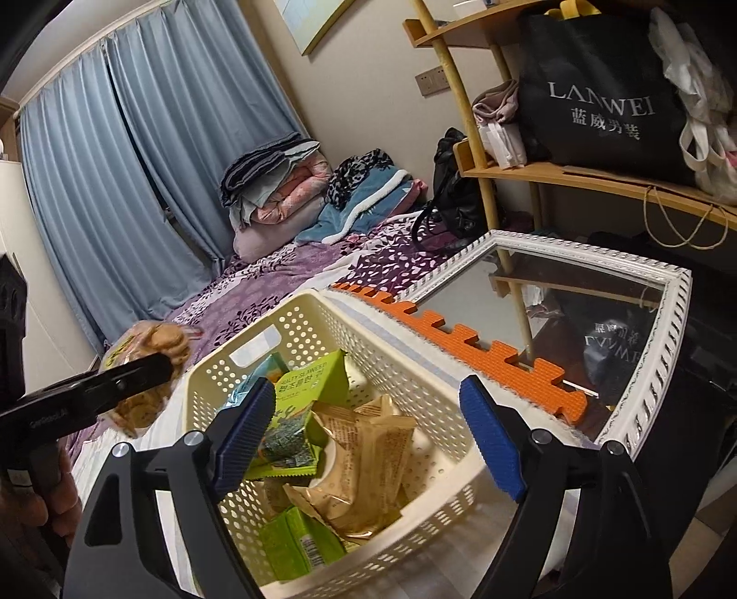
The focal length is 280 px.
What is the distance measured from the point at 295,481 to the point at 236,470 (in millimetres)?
155

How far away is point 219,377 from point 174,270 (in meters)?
1.432

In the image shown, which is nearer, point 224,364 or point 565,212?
point 224,364

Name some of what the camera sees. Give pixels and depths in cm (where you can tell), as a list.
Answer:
- white-framed mirror (663, 350)
- basket (461, 489): 9.5 cm
- orange foam mat (465, 341): 31.3 cm

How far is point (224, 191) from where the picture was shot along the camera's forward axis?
1.163m

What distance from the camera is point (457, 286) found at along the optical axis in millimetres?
440

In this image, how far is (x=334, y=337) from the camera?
1.131 ft

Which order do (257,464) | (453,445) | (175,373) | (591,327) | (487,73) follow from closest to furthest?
(175,373)
(453,445)
(257,464)
(591,327)
(487,73)

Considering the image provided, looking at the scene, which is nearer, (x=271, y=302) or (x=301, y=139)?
(x=271, y=302)

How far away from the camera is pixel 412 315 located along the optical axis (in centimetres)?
42.2

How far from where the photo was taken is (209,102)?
1.233 m

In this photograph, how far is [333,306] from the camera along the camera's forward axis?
27.6 cm

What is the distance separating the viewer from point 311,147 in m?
1.214

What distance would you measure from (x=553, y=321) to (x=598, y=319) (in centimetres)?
6.0

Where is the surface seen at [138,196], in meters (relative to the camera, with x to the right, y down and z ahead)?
(-1.287, -0.603, 1.119)

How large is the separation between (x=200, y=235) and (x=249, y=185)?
1.522 ft

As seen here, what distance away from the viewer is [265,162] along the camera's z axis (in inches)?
45.31

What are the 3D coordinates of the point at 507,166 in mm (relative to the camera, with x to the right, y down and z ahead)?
(268, -262, 449)
